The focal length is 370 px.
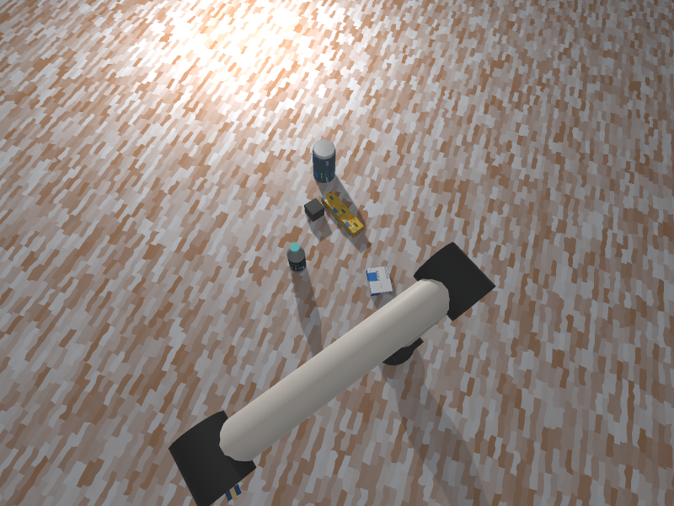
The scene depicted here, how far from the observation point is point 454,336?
1137 millimetres

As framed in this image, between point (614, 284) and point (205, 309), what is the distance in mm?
1344

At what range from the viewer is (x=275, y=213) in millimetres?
1295

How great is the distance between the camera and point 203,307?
1.15 meters

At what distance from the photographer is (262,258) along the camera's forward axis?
48.18 inches

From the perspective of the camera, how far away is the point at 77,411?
101.8cm

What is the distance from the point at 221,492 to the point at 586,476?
99.7cm

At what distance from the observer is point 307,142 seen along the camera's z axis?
4.690ft

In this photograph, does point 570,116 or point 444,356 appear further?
point 570,116

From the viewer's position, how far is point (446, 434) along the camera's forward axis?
3.356 feet

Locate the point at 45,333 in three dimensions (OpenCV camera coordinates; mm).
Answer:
(-879, 242, 1102)

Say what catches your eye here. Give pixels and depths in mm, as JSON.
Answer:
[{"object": "bottle", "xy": [296, 257], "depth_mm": 1108}, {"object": "jar", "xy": [323, 161], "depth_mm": 1234}, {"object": "box", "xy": [379, 281], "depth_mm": 1174}, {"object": "cube", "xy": [314, 209], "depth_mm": 1250}]

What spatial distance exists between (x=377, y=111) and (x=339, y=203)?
1.618ft

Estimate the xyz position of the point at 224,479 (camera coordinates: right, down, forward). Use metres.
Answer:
(-0.165, 0.332, 0.536)

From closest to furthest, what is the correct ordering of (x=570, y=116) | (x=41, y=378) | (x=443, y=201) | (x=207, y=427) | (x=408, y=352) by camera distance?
1. (x=207, y=427)
2. (x=408, y=352)
3. (x=41, y=378)
4. (x=443, y=201)
5. (x=570, y=116)

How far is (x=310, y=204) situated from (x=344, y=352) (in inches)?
29.39

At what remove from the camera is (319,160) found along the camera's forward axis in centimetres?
123.4

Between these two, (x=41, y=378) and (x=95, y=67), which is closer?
(x=41, y=378)
